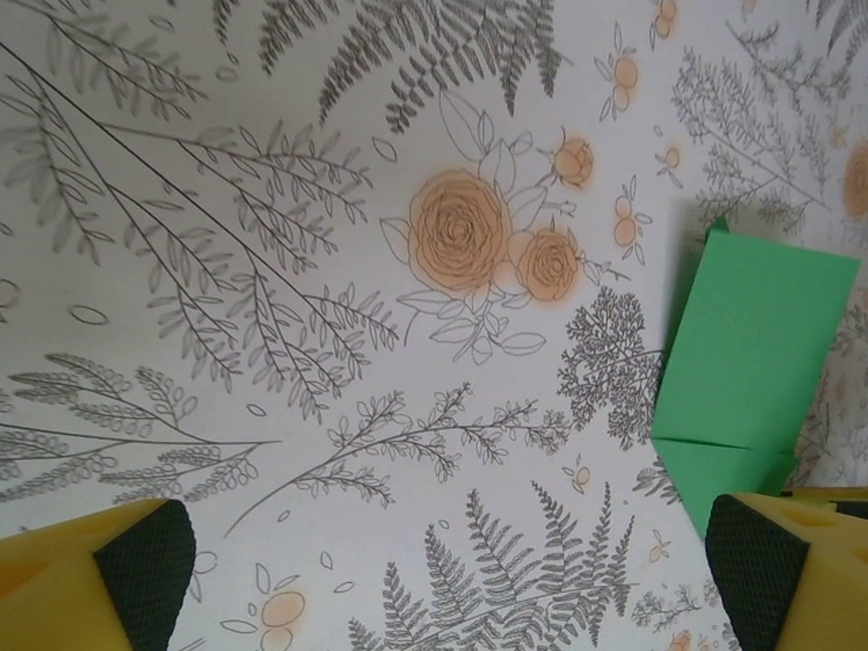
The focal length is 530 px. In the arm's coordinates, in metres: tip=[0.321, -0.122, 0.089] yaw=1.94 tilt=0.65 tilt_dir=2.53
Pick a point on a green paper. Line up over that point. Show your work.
Green paper: pixel (766, 301)
Going straight down, the gripper lands at: (311, 421)
Offset right in the picture ≈ 0.213 m
Offset up in the picture ≈ 0.027 m
Picture right, in the arm's axes = (cos(yaw), sin(yaw)) = (cos(1.94), sin(1.94)) = (-0.361, 0.933)
Picture up, in the arm's axes = (-sin(yaw), cos(yaw)) = (-0.933, -0.361)
Move = offset right × picture right + offset up × picture up = 0.213 × (-0.361, 0.933) + 0.027 × (-0.933, -0.361) = (-0.102, 0.189) m
New position = tip + move = (0.321, -0.122) + (-0.102, 0.189) = (0.219, 0.067) m
Length of the move = √((-0.102)² + 0.189²) = 0.215 m
Lined up already (within 0.02 m)? 0.215 ≥ 0.02, so no
